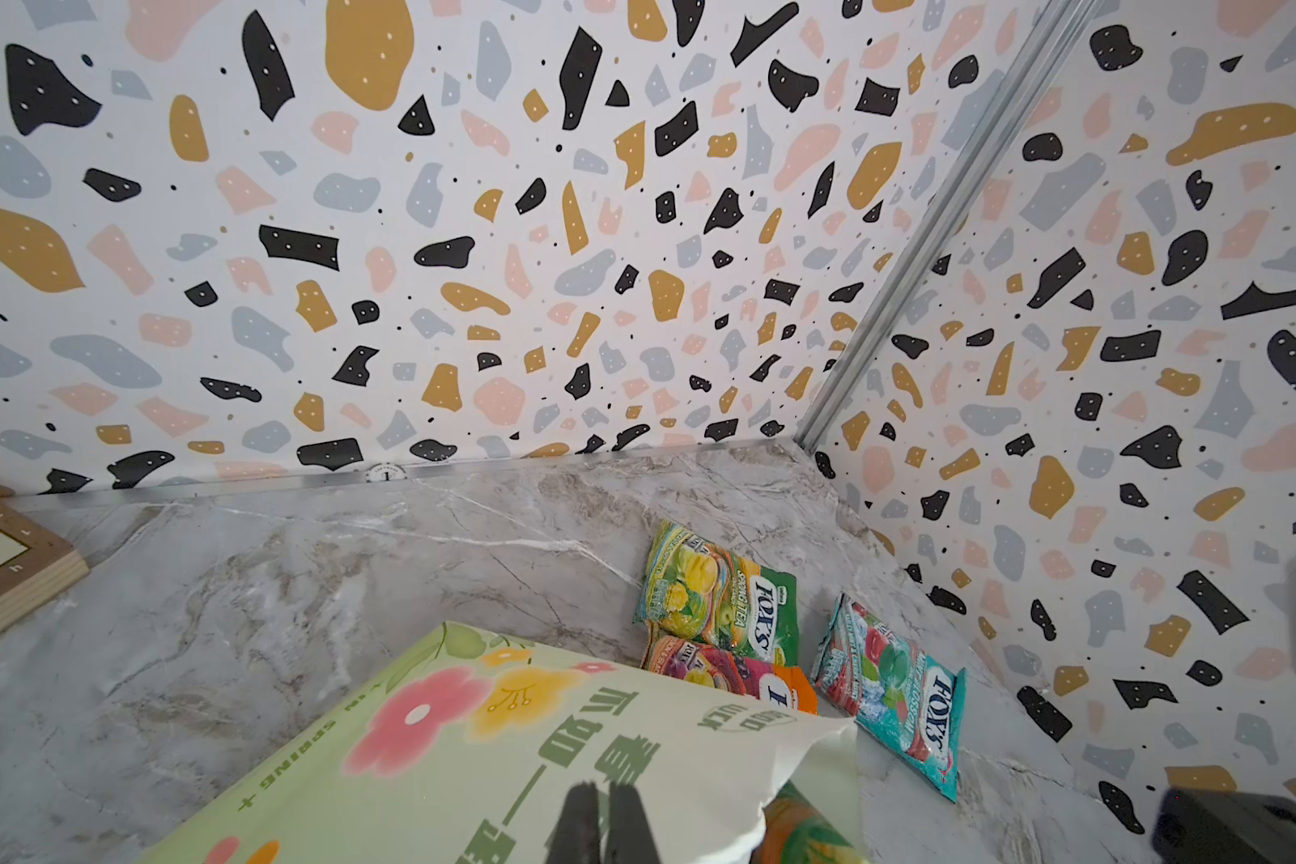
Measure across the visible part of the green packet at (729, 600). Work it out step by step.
True span ≈ 16.6 cm
Opposite edges: (646, 568), (798, 627)
Span in the image = √((798 − 646)² + (627 − 568)²) = 163 px
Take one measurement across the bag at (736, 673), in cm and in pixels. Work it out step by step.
True span ≈ 15.7 cm
Opposite edges: (649, 647), (814, 696)
Span in the image = √((814 − 649)² + (696 − 647)²) = 172 px
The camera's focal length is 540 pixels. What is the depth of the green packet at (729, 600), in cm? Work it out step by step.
Depth = focal length × true span ÷ span in the image = 540 × 16.6 ÷ 163 = 55.0 cm
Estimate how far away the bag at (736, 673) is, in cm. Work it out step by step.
Depth = focal length × true span ÷ span in the image = 540 × 15.7 ÷ 172 = 49.3 cm
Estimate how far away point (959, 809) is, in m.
0.478
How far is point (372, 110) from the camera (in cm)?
36.8
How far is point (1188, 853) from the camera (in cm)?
13.4
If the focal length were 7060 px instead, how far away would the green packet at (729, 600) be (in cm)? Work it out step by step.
Depth = focal length × true span ÷ span in the image = 7060 × 16.6 ÷ 163 = 719.0 cm
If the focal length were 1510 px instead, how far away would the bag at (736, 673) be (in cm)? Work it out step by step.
Depth = focal length × true span ÷ span in the image = 1510 × 15.7 ÷ 172 = 137.8 cm
